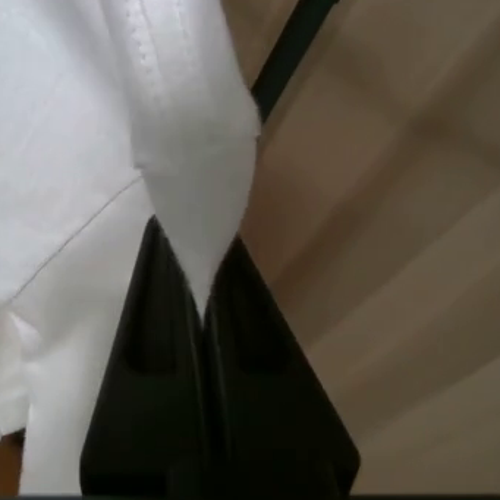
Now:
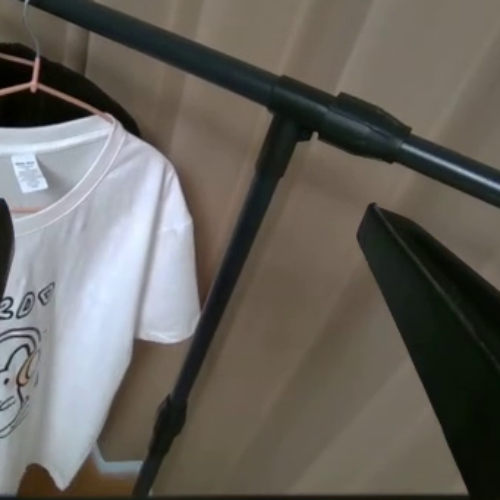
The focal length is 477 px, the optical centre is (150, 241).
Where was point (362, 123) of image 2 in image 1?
out of view
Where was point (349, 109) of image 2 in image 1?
out of view
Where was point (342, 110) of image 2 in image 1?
out of view
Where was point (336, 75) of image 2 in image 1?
out of view
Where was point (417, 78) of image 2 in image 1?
out of view
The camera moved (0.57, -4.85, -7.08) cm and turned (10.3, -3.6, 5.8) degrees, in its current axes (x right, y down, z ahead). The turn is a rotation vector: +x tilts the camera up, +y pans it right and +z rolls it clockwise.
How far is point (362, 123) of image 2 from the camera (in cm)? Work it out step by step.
Match in image 1: out of view, so can't triangulate
Depth by eye ≈ 28.8 cm
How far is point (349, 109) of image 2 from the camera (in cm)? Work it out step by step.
Match in image 1: out of view, so can't triangulate
Depth by eye ≈ 29.2 cm
